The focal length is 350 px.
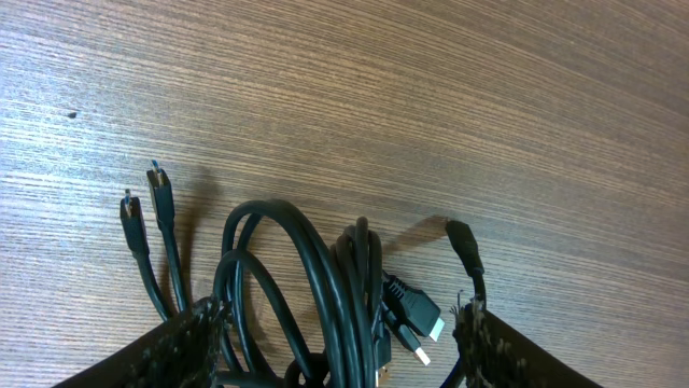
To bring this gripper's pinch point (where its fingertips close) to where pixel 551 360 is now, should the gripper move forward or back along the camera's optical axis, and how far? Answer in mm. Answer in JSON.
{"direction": "back", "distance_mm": 32}

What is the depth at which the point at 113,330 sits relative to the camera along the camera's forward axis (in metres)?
0.180

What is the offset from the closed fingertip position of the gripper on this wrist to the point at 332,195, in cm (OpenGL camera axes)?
(-0.7, 3.3, -11.5)

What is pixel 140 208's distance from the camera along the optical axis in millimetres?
179

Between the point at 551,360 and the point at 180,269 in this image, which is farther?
the point at 180,269

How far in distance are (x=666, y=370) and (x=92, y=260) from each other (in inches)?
16.29

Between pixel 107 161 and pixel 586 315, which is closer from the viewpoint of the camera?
pixel 107 161

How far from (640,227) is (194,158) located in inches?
12.89

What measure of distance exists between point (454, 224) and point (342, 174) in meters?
0.081

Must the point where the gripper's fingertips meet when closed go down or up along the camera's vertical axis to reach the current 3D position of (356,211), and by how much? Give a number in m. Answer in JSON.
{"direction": "up", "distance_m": 0.024}

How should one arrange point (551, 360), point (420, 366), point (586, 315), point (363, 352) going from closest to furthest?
point (551, 360) → point (363, 352) → point (420, 366) → point (586, 315)

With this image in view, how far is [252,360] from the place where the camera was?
7.18 inches

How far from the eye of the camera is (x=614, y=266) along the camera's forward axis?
26.4 cm

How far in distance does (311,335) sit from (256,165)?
105 millimetres

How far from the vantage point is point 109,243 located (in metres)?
0.180

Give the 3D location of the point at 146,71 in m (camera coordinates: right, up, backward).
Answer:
(-0.106, 0.066, -0.185)

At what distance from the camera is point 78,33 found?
0.177 meters

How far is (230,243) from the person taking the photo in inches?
7.07

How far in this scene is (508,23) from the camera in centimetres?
24.2

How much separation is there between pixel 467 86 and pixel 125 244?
8.91 inches

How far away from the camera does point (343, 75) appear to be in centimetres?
21.2

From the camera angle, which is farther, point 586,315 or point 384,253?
point 586,315

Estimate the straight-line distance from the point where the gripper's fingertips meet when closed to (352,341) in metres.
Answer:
0.021

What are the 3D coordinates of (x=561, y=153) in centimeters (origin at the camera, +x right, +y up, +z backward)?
(15.7, 3.0, -25.2)

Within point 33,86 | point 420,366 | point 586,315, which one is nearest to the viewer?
point 33,86

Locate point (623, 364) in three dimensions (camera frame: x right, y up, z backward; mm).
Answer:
(215, -131, -266)

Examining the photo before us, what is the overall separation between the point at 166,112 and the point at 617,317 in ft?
1.128
